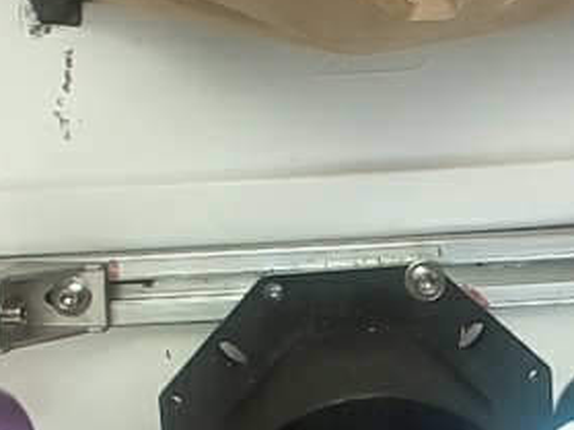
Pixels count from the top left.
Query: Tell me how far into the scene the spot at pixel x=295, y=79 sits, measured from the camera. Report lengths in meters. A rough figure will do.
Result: 0.29 meters
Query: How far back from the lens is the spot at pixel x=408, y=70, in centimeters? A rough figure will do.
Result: 29 centimeters
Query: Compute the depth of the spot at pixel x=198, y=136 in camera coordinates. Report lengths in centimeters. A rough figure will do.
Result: 29 centimeters
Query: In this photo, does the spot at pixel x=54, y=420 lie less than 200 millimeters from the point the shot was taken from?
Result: no
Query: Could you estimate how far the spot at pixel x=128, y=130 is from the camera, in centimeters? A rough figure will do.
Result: 30 centimeters
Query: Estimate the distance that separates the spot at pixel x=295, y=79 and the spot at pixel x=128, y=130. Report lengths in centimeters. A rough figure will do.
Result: 8 centimeters
